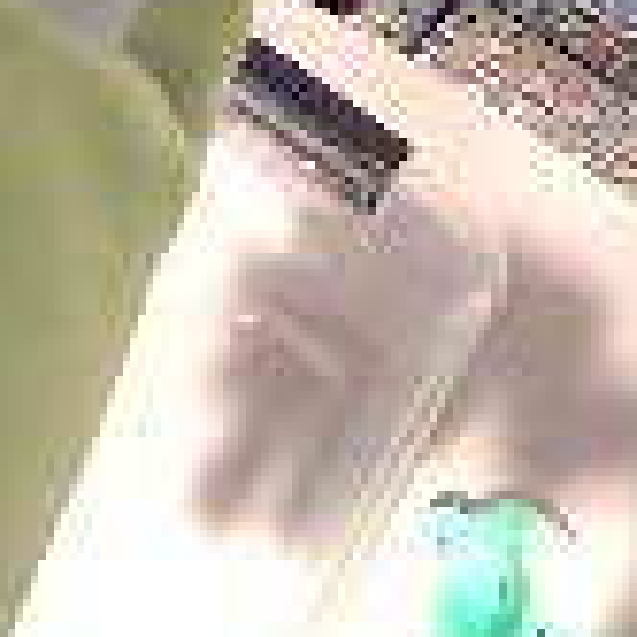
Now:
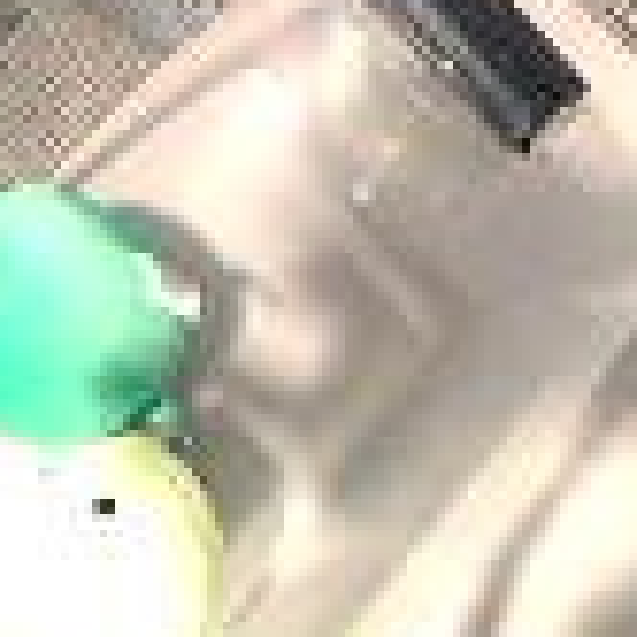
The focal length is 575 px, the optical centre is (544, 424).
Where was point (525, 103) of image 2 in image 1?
[366, 172]
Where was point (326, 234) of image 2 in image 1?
[243, 322]
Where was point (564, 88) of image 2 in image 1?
[396, 152]
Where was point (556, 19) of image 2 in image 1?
[393, 89]
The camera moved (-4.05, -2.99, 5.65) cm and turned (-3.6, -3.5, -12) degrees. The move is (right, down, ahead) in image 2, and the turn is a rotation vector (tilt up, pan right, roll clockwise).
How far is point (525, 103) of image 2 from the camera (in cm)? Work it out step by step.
Same point in image 1: (366, 172)
Lens distortion: too large to triangulate
Depth ≈ 24.2 cm
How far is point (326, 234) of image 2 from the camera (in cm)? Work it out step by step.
Same point in image 1: (243, 322)
Lens distortion: too large to triangulate
Depth ≈ 33.6 cm
